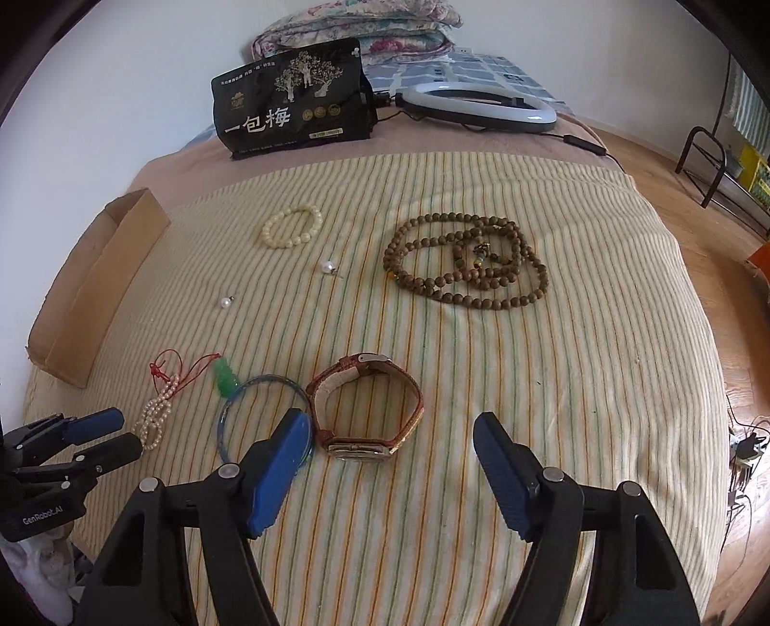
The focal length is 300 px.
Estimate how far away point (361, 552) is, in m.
0.124
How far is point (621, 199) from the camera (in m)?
0.226
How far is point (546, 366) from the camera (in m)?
0.160
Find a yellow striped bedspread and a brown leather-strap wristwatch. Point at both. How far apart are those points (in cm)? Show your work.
Yellow striped bedspread: pixel (605, 374), depth ≈ 15.2 cm
Brown leather-strap wristwatch: pixel (365, 364), depth ≈ 16.1 cm
Gap across the image ≈ 15.3 cm
Depth gap = 16.1 - 15.2 = 0.9 cm
Distance = √(gap across the image² + depth gap²) = √(15.3² + 0.9²) = 15.3 cm
